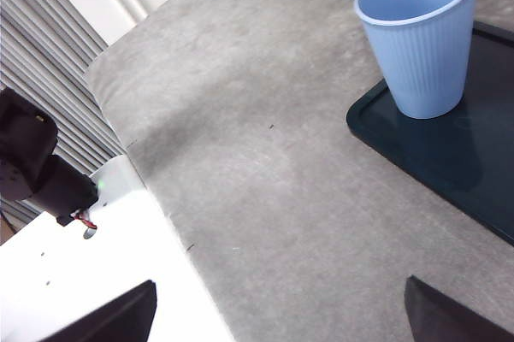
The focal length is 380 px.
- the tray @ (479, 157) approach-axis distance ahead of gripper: 18.7 centimeters
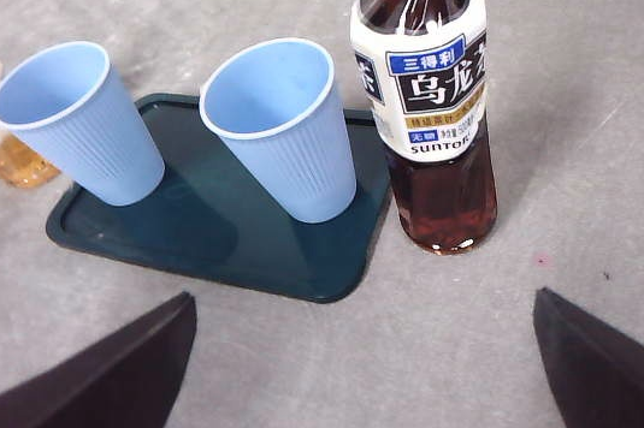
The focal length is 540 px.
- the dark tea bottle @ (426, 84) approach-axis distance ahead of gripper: 12.9 centimeters
